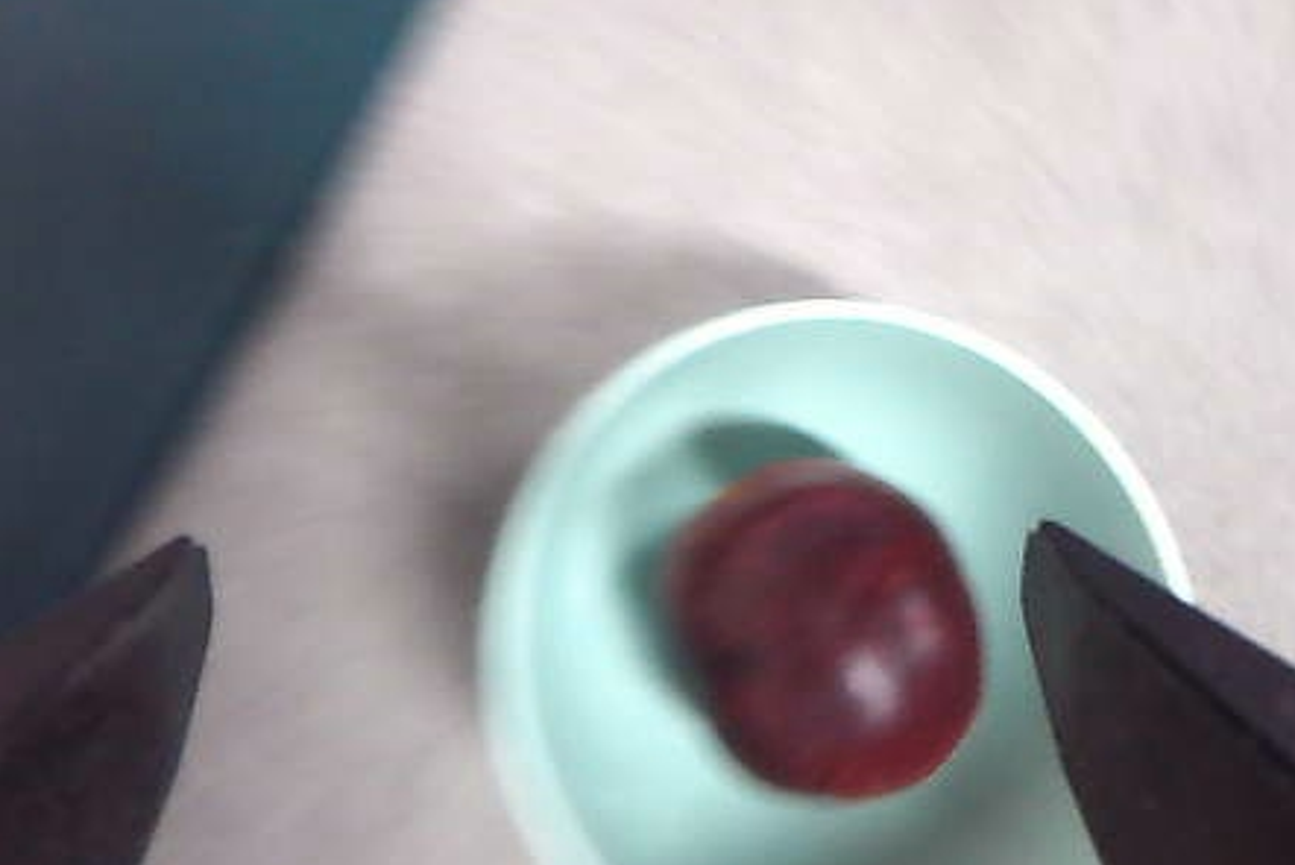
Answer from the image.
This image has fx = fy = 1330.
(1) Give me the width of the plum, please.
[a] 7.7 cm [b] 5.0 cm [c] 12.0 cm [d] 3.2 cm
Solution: [b]
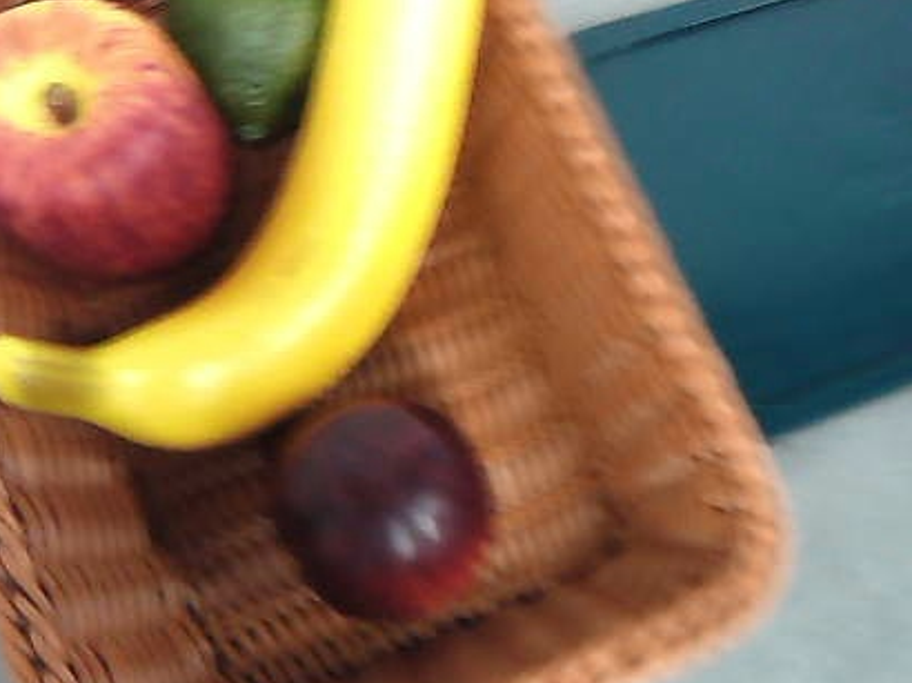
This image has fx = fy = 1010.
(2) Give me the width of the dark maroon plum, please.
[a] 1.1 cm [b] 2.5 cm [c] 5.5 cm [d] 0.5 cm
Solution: [c]
